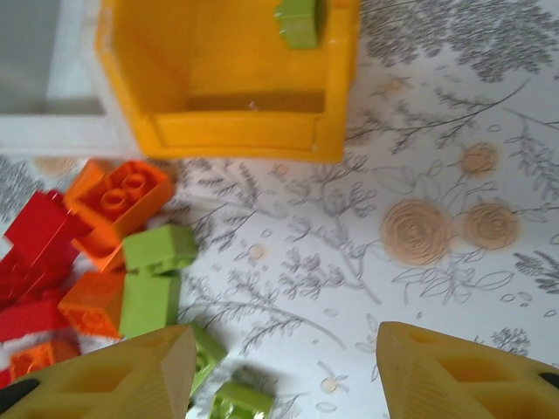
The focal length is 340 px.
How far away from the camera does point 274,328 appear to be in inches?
8.19

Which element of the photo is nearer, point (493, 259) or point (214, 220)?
point (493, 259)

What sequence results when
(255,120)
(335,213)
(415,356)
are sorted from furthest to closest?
(335,213)
(255,120)
(415,356)

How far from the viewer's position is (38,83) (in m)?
0.257

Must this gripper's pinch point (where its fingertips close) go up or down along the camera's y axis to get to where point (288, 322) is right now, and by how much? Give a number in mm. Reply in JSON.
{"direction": "down", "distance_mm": 33}

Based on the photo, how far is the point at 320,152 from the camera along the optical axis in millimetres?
182

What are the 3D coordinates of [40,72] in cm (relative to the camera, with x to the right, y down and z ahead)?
(-18.4, -10.4, 25.7)

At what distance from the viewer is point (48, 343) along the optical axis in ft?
0.694

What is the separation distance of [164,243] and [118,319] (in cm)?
6.1

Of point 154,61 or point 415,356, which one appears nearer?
point 415,356

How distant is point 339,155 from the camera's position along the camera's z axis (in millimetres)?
184

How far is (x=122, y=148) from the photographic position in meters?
0.203

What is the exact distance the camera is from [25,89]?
0.247 metres

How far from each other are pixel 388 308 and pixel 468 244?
0.058 metres

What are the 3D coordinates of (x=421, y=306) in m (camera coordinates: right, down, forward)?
(0.080, 0.056, 0.194)

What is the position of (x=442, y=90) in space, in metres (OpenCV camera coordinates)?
(0.098, -0.072, 0.206)

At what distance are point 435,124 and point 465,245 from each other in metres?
0.074

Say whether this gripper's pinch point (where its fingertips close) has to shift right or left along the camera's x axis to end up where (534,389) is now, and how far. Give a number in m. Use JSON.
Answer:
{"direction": "right", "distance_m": 0.042}

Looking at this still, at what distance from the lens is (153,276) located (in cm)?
21.1

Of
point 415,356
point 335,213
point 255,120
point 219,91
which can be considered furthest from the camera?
point 219,91

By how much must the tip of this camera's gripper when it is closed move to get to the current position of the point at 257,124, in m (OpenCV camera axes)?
(-0.014, -0.081, 0.087)

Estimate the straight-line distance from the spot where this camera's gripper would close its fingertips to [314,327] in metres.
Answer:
0.117

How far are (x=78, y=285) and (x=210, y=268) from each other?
8.3 cm

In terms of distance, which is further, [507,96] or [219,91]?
[219,91]

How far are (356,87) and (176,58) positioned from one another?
0.118 meters

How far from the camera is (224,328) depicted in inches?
8.42

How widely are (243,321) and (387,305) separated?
0.288ft
